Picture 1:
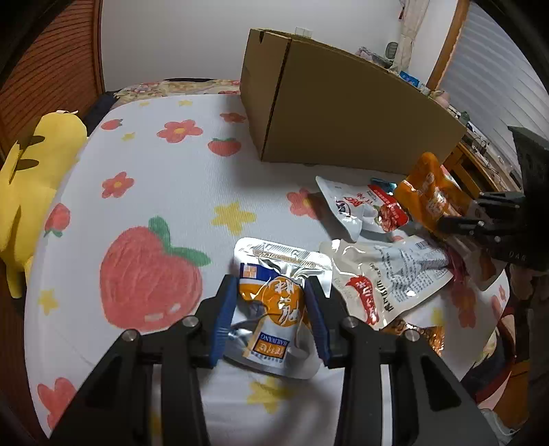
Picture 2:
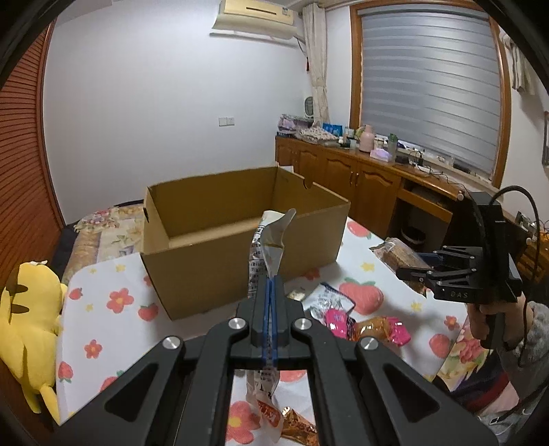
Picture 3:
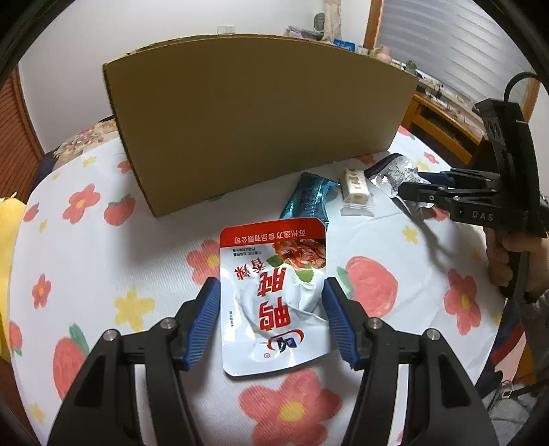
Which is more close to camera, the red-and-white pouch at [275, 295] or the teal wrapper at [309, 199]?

Closer: the red-and-white pouch

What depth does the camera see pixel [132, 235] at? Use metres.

That's 0.140 m.

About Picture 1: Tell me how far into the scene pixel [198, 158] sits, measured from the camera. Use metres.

0.189 m, roughly.

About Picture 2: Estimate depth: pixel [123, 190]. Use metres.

It's about 1.671 m away.

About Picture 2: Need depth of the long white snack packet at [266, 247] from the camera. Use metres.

About 0.130 m.

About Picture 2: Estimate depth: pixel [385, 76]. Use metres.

Its depth is about 1.345 m.

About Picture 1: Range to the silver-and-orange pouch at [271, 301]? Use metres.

Maybe 0.111 m.

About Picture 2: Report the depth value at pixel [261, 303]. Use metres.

It's about 0.095 m away.

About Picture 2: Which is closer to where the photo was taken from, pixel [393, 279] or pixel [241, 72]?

Pixel [393, 279] sits closer.

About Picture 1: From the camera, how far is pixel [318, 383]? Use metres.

0.100 m or so.

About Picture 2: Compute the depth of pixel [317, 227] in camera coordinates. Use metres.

Around 0.303 m.

